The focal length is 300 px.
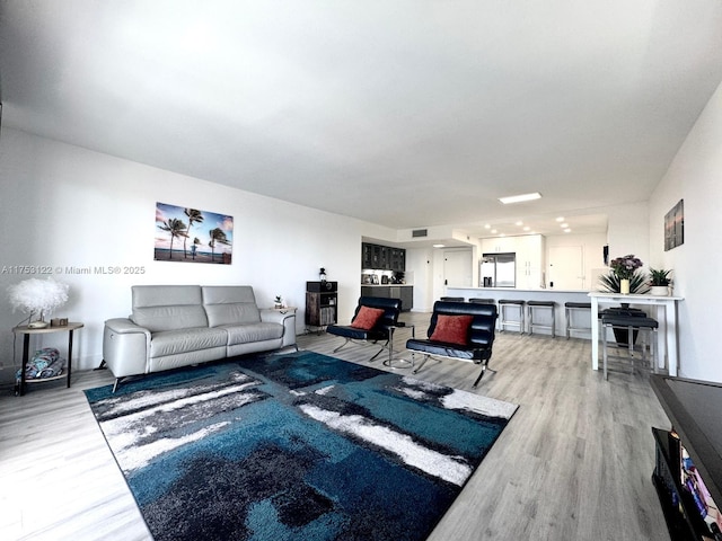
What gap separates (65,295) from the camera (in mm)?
3232

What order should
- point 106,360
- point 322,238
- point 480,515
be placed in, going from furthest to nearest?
point 322,238, point 106,360, point 480,515

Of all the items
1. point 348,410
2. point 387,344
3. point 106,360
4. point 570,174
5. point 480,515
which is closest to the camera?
point 480,515

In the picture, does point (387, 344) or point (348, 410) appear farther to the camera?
point (387, 344)

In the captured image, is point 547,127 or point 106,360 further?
point 106,360

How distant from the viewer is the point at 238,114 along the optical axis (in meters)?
2.76

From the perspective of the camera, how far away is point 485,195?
5.09 meters

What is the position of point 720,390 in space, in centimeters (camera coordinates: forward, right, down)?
(142, 169, 57)

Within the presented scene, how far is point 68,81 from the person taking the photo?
2.35m

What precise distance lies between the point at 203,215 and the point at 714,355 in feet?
19.5

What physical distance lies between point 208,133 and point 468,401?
3753 mm

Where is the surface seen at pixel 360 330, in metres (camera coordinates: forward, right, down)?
(4.35, -0.01, 0.87)

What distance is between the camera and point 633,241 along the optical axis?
5398mm

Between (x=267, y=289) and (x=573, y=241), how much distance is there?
8.13m

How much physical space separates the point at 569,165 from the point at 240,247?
495 centimetres

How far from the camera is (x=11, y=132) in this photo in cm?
321

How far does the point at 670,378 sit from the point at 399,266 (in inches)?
353

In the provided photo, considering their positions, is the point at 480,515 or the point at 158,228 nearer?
the point at 480,515

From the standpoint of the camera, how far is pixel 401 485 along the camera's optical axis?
168cm

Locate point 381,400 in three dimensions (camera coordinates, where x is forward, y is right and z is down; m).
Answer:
(2.82, 0.20, 1.22)

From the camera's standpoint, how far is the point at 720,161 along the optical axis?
88.4 inches

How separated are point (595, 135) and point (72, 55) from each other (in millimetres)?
4396

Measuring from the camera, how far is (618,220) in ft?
18.2
